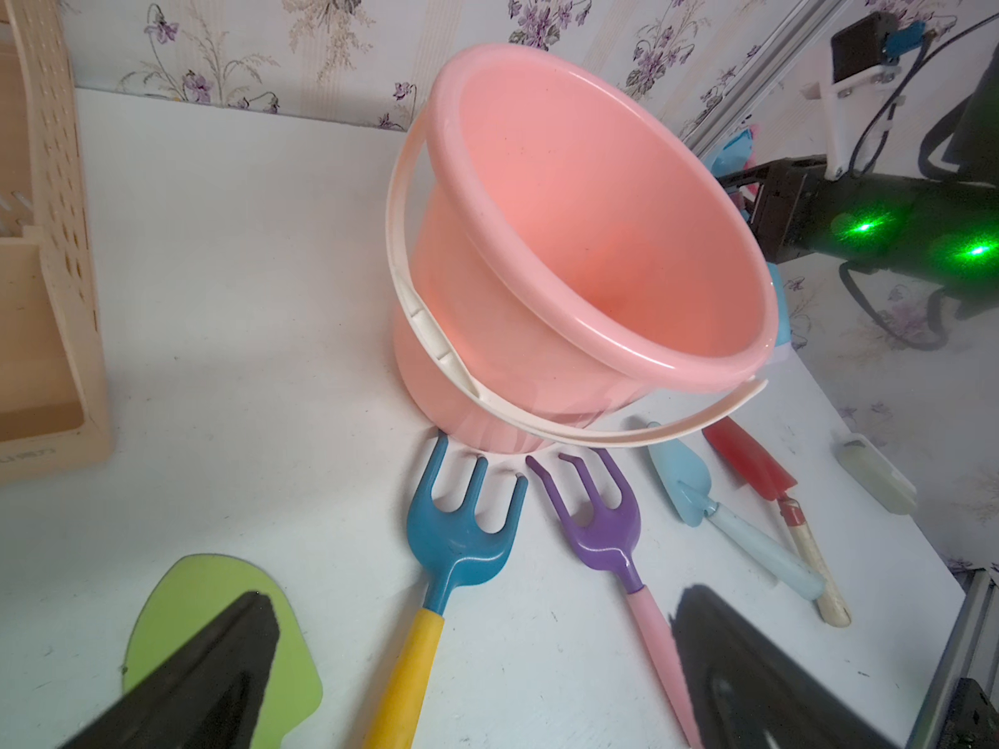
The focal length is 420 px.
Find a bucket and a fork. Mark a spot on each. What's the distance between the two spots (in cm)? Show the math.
Bucket: pixel (579, 230), depth ≈ 33.5 cm
Fork: pixel (604, 542), depth ≈ 31.4 cm
Offset across the image ≈ 22.5 cm
Depth offset = 33.5 - 31.4 = 2.1 cm
Total distance = sqrt(offset across the image^2 + depth offset^2) = sqrt(22.5^2 + 2.1^2) = 22.6 cm
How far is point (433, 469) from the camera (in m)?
0.285
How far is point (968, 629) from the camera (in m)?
0.495
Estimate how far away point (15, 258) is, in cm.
17.2
